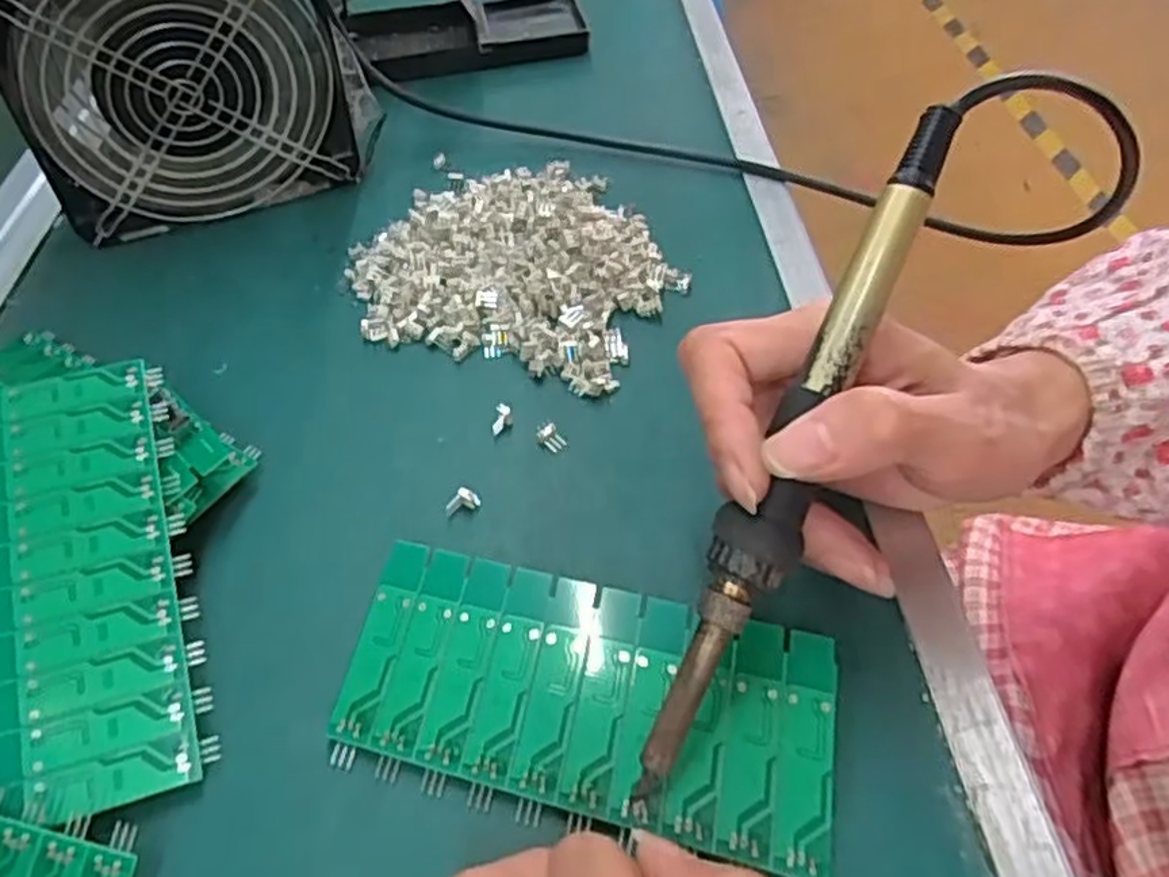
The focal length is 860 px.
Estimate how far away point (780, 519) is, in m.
0.22
